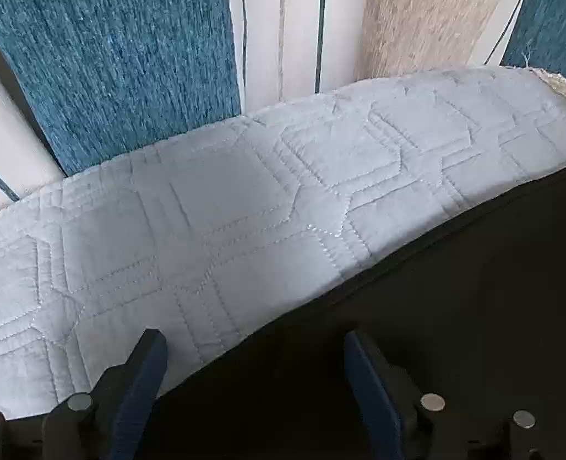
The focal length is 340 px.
Would you say the surface at (x=217, y=307) lies more than 6 cm from where the camera is? Write 1 for yes and 0 for no. -> 1
Is the surface at (x=230, y=202) farther from the camera than the surface at (x=434, y=252)? Write 1 for yes and 0 for no. -> 1
how far between the surface at (x=138, y=222) and the surface at (x=217, y=307) -> 5 cm
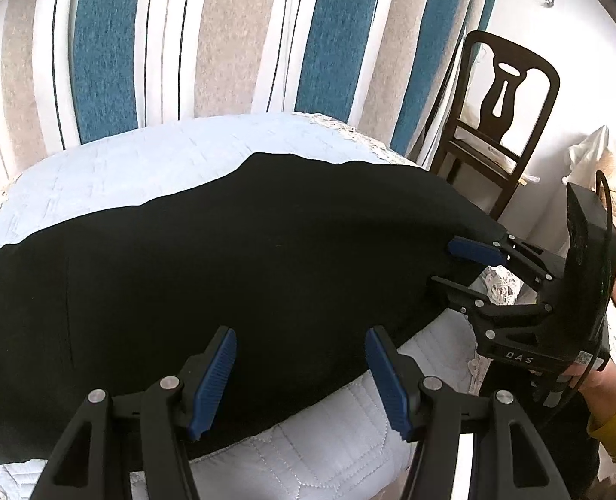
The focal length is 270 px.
Would you say the surface at (x=234, y=197) lies more than 32 cm from where the camera is? Write 1 for yes and 0 for no. -> 0
Is the surface at (x=371, y=145) farther from the camera than the surface at (x=495, y=132)? Write 1 for yes and 0 for no. -> 0
how far between the surface at (x=182, y=386) and the surface at (x=371, y=145) -> 43 cm
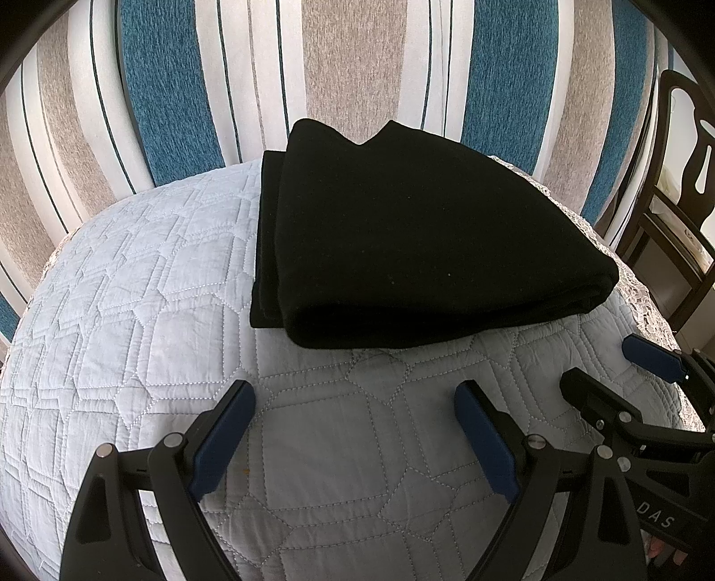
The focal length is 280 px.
Would you say the surface at (x=139, y=372) lies more than 4 cm from where the camera is? Write 1 for yes and 0 for no. -> 1
Is the surface at (x=328, y=391) farther from the camera than the surface at (x=546, y=474)? Write 1 for yes and 0 for no. -> 1
how far between the surface at (x=380, y=391) and the surface at (x=139, y=372) -> 11 cm
